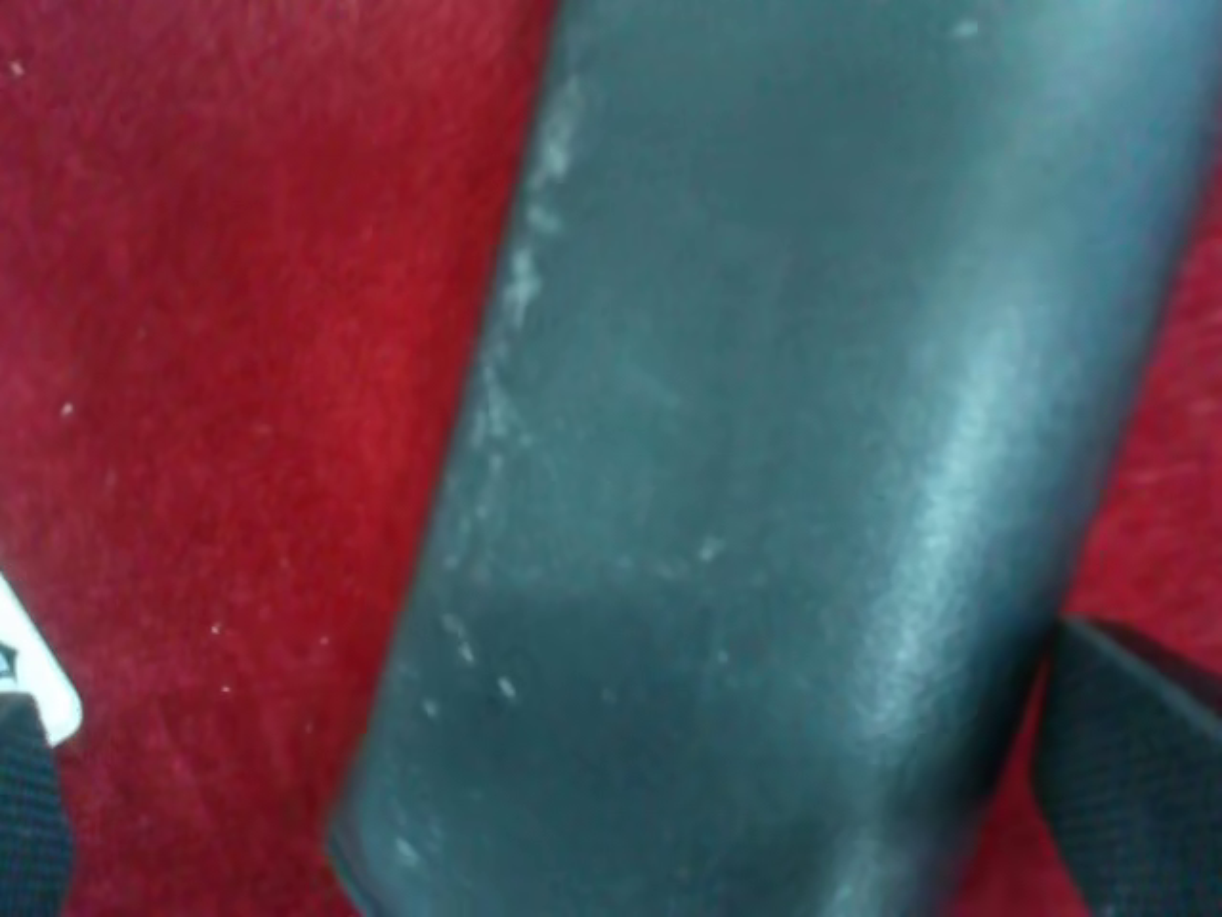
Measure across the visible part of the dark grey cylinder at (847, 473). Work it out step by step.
Real size ≈ 7.1 cm
Opposite edges: (472, 367), (1078, 538)
Size in pixels = √((1078 - 472)² + (538 - 367)²) = 630 px
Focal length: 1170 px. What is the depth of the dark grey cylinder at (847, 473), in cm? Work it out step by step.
Distance from the camera = focal length · real size / size in pixels = 1170 · 7.1 / 630 = 13.2 cm
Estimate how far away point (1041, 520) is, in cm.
11.9
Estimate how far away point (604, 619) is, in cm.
12.9
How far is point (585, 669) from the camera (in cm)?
13.0
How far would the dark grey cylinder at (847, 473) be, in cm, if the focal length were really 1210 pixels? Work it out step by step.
Distance from the camera = focal length · real size / size in pixels = 1210 · 7.1 / 630 = 13.6 cm
